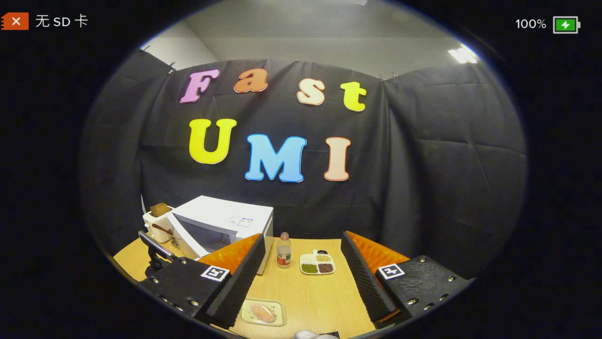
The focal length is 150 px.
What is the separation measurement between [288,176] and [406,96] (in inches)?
38.46

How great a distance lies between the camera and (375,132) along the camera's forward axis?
890 mm

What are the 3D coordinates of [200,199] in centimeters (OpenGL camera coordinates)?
(-51.0, -15.1, -62.0)

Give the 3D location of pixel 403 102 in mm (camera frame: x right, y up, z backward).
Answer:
(664, 520, -713)

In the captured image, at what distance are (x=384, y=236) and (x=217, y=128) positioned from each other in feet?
4.03

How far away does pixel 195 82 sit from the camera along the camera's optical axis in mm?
658

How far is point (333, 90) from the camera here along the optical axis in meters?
0.85

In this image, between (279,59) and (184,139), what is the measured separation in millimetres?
905

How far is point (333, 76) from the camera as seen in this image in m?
0.84

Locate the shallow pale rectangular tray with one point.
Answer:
(263, 312)

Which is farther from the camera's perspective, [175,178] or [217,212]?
[175,178]

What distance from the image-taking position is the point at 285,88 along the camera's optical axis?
0.80 meters

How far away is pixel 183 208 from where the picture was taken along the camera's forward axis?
479 millimetres

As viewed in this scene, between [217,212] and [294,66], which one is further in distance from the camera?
[294,66]

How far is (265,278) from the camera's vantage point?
17.08 inches

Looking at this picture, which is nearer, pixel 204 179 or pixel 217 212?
pixel 217 212

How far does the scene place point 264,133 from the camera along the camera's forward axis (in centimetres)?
81.2

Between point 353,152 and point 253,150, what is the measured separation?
60.8 centimetres
